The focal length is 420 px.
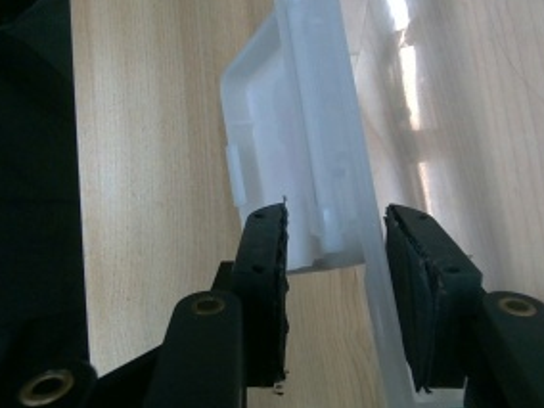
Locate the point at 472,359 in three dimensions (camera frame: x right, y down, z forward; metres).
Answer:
(0.035, 0.027, 0.069)

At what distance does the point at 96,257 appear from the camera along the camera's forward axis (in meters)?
0.19

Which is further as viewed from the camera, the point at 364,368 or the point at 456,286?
the point at 364,368

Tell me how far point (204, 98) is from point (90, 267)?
0.09m

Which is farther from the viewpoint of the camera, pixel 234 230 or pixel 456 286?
pixel 234 230

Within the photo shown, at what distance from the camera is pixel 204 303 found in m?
0.07

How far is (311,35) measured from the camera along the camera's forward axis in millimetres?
86

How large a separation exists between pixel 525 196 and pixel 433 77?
6.5 centimetres

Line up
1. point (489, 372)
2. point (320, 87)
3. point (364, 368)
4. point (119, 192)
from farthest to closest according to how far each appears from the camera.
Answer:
point (119, 192) → point (364, 368) → point (320, 87) → point (489, 372)

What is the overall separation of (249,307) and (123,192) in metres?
0.13

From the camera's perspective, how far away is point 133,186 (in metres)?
0.19

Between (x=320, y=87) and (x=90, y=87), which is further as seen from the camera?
(x=90, y=87)

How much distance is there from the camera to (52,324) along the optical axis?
0.652 ft

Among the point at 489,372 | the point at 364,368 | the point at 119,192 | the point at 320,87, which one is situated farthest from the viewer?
the point at 119,192

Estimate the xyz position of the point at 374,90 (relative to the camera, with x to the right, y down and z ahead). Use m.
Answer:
(0.046, -0.051, 0.185)

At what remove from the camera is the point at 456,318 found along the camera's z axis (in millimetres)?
71

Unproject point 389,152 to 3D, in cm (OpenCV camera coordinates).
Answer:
(5.2, -2.3, 18.0)

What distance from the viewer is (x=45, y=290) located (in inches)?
7.78

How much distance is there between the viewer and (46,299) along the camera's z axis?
0.648ft

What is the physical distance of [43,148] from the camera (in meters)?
0.21

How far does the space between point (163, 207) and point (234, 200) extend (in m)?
0.04
